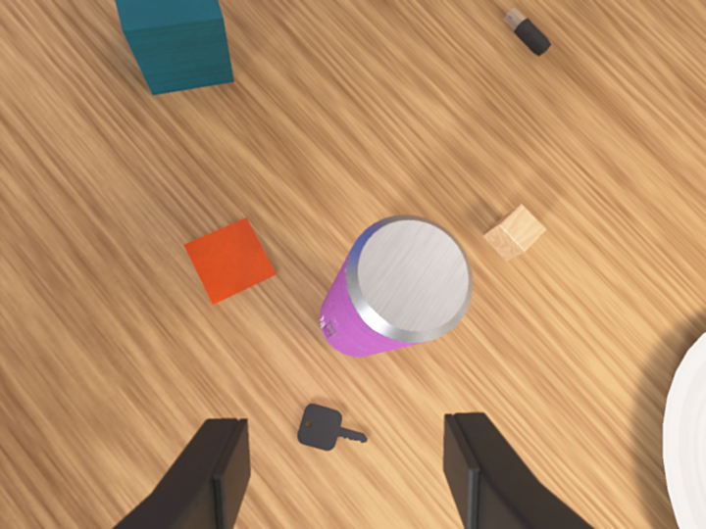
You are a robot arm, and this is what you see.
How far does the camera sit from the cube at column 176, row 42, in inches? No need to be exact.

About 11 inches.

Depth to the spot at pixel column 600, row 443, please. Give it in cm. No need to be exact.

About 30 centimeters.

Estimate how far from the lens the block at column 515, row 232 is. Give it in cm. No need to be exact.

About 30 centimeters.

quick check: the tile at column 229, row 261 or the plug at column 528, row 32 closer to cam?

The tile.

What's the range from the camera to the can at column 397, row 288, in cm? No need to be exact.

About 16 centimeters.

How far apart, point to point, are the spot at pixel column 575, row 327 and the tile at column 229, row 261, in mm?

About 260 millimeters.

